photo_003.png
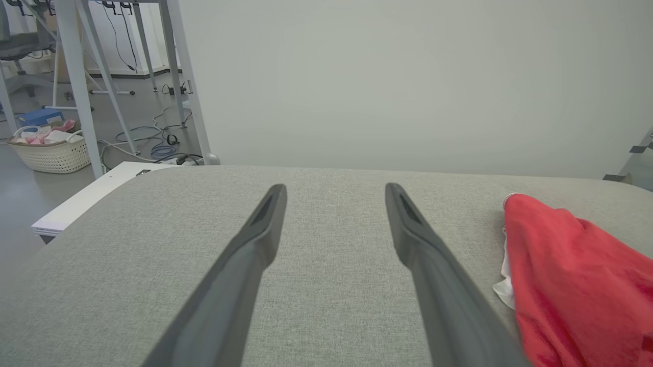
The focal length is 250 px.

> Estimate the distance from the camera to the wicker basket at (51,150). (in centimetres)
98.0 centimeters.
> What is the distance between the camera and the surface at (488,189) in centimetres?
43.3 centimeters.
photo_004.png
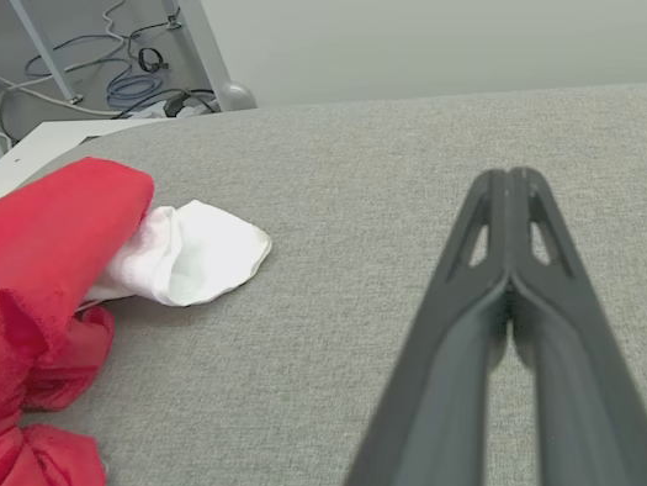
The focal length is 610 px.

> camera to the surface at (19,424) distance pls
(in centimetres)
31.5 centimeters.
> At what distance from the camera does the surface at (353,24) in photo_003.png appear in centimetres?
52.9 centimeters.
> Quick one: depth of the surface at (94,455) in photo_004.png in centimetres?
28.4 centimeters.
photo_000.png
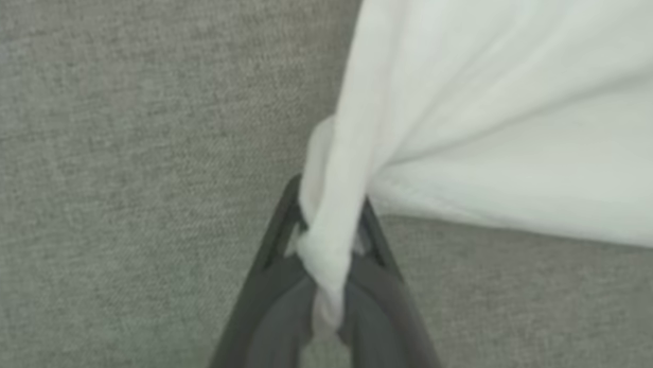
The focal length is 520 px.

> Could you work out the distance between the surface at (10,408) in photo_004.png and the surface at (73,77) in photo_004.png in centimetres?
142.7 centimeters.
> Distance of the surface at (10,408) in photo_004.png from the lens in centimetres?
29.3 centimeters.
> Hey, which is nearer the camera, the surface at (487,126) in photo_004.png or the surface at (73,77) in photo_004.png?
The surface at (487,126) in photo_004.png.
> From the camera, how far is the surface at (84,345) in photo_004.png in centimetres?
29.9 centimeters.
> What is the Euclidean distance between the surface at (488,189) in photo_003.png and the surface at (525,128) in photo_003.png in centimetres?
31.9 centimeters.
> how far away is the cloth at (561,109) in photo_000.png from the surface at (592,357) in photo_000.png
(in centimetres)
6.5 centimeters.
